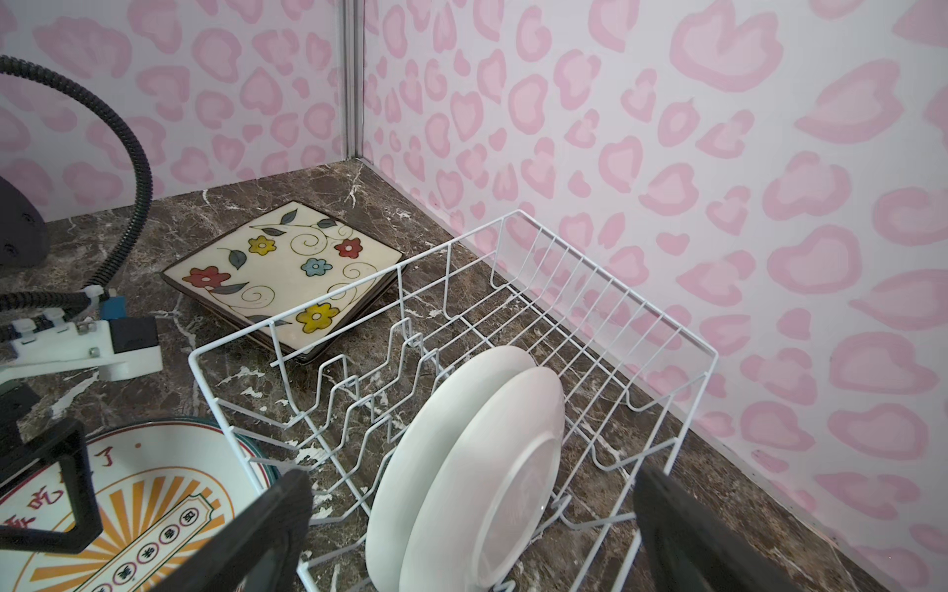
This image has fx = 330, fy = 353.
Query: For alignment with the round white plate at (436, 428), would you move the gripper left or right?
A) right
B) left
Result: B)
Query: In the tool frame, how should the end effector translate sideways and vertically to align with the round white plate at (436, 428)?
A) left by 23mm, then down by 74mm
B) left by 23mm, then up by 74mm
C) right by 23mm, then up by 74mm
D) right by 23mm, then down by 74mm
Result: A)
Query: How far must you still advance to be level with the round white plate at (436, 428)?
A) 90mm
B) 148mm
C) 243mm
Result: A)
